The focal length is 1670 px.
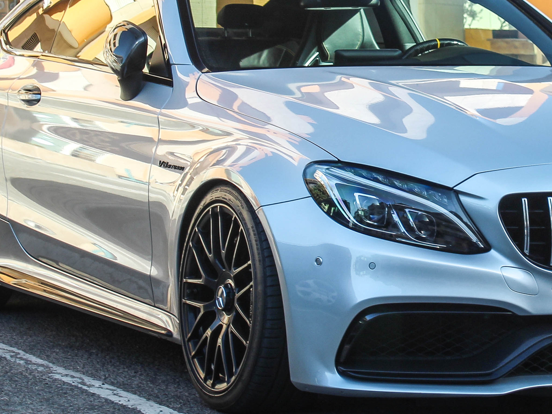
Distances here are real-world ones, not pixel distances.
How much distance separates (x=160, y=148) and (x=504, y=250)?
4.53 feet

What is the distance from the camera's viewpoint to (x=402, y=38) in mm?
5991

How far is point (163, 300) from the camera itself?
5.49 metres

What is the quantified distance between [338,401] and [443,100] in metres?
1.02

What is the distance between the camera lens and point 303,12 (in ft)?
19.4

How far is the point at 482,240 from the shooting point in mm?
4601

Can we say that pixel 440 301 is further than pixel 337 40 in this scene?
No

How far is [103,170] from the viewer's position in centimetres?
583

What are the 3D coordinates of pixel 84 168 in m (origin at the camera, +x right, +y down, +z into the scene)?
(-0.67, -0.14, 5.95)

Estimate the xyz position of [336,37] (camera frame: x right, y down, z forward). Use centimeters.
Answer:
(21, -59, 586)

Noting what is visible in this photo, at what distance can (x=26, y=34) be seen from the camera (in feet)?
23.0

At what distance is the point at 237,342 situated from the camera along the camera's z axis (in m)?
5.05

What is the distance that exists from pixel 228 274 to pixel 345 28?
1265mm

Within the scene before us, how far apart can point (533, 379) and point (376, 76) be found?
1277 mm

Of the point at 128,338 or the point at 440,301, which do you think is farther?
the point at 128,338

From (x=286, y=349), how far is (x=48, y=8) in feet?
8.53

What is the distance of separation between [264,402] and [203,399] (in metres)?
0.28

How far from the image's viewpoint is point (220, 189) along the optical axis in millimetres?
5066

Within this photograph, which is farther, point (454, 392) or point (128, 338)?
point (128, 338)

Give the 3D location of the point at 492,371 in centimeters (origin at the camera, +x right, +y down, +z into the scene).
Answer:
(60, 46, 466)

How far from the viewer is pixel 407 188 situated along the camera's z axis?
4.65 metres
